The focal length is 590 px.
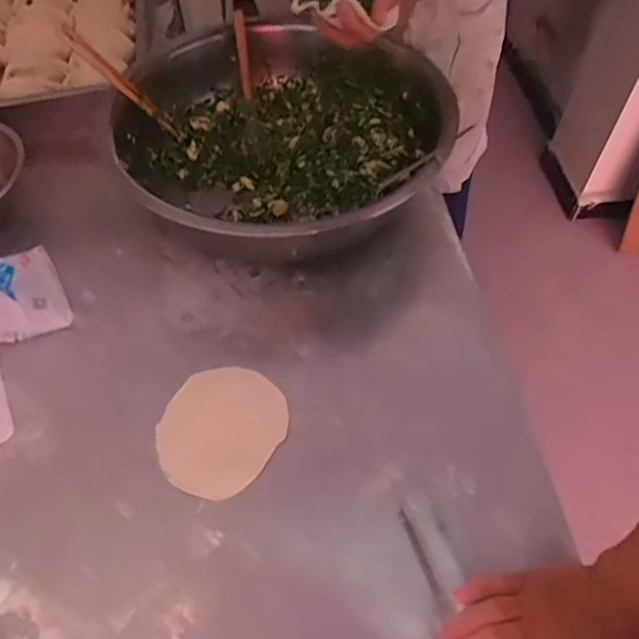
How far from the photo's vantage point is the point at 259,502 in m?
0.52

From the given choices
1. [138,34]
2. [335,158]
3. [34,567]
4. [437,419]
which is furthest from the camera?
[138,34]

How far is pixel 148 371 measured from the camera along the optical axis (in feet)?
2.03

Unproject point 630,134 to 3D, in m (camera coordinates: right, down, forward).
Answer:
(0.824, -0.496, 1.641)

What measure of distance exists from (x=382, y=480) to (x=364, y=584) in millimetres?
91

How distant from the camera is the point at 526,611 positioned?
0.45 meters

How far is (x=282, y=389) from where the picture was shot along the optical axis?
60.3 cm

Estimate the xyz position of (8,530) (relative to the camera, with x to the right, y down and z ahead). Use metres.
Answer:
(-0.282, 0.190, 0.518)

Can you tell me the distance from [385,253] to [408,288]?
50 mm

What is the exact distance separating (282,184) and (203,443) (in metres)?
0.37

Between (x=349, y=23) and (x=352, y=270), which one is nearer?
(x=349, y=23)

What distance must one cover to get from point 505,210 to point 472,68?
96.1cm

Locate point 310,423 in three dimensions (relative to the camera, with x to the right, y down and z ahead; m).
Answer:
(-0.010, 0.103, 0.588)

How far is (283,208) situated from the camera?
73.8 centimetres

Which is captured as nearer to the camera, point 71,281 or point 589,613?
point 589,613

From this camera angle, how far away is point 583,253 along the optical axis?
1.72 meters

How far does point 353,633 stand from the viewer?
1.575 ft

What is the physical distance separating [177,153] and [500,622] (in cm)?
63.4

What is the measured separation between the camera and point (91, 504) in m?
0.54

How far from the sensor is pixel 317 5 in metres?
0.58

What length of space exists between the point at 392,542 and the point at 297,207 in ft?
1.33

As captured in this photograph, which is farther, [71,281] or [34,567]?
[71,281]

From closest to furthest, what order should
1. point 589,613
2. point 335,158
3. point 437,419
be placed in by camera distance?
point 589,613
point 437,419
point 335,158
